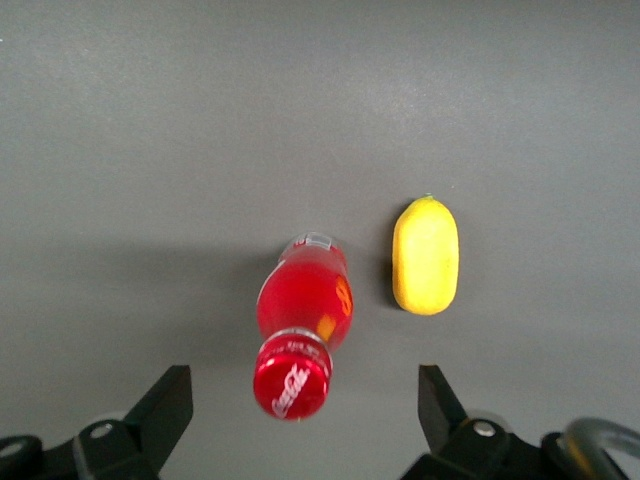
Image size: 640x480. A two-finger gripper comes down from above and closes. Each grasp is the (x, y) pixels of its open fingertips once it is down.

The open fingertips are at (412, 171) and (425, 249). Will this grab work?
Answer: No

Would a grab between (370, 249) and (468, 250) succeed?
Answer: Yes

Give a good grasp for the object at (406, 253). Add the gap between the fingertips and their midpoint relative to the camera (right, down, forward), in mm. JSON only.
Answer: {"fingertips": [[377, 251], [461, 252]], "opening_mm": 66, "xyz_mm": [73, 9, 298]}

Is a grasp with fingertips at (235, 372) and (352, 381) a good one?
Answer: Yes

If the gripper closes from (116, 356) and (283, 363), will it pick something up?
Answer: No

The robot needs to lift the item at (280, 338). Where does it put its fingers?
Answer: [[238, 342], [356, 356]]

